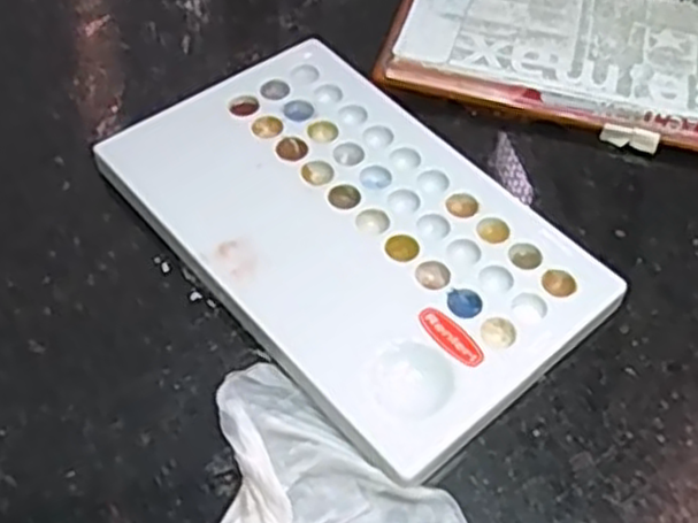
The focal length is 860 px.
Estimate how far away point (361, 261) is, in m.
0.269
